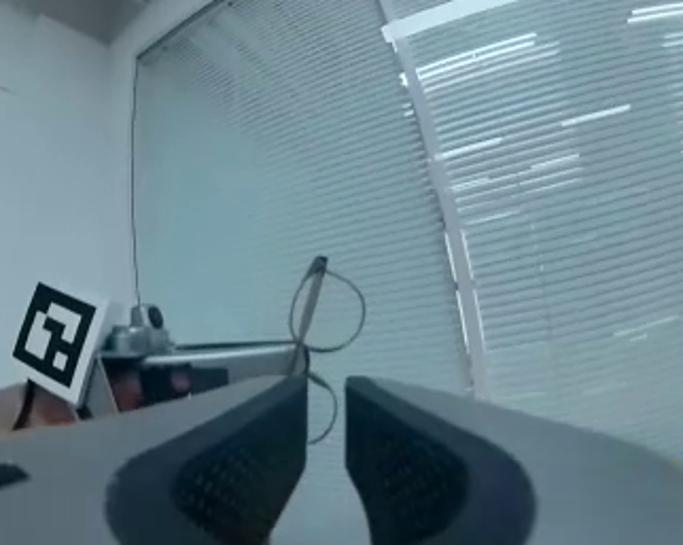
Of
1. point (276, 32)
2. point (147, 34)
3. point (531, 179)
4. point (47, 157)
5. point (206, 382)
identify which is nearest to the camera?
point (206, 382)

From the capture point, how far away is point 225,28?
0.876 meters

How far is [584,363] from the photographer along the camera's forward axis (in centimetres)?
60.6

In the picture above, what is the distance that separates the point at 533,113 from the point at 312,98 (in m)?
0.554

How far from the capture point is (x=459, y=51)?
2.110 ft

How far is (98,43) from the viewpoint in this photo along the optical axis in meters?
1.086

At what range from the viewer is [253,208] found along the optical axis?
856 millimetres

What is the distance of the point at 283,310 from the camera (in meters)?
0.837

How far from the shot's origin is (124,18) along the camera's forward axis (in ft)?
3.593

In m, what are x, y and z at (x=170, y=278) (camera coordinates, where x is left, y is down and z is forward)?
(0.559, 0.034, 0.976)

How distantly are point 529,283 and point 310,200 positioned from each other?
0.543 metres

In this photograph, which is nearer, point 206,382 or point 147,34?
point 206,382

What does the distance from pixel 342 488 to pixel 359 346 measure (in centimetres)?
40.6

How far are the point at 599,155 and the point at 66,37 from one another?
2.063 metres

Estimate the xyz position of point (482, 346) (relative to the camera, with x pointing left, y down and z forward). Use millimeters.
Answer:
(-304, 165, 676)

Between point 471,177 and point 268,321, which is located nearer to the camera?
point 471,177

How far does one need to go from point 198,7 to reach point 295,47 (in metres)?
0.532

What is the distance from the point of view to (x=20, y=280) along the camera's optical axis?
2.686 feet

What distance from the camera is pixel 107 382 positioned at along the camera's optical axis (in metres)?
0.157

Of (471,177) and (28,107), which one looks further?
(28,107)

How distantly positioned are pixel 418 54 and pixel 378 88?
13.5cm

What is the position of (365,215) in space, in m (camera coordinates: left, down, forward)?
(-0.059, -0.135, 0.751)

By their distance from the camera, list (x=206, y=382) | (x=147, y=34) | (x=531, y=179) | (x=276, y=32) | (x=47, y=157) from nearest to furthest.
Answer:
(x=206, y=382)
(x=531, y=179)
(x=276, y=32)
(x=47, y=157)
(x=147, y=34)
